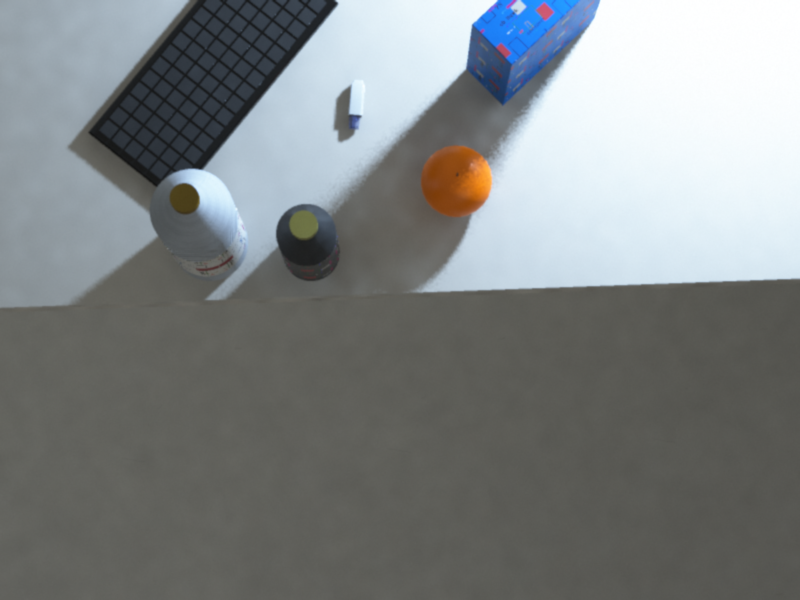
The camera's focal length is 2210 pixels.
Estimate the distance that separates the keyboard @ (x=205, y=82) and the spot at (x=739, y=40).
63 cm
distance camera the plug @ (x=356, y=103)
256 cm
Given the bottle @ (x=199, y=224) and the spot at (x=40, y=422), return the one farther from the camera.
the spot at (x=40, y=422)
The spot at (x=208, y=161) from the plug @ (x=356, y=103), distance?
18 cm
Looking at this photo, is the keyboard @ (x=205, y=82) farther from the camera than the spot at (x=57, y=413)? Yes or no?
no
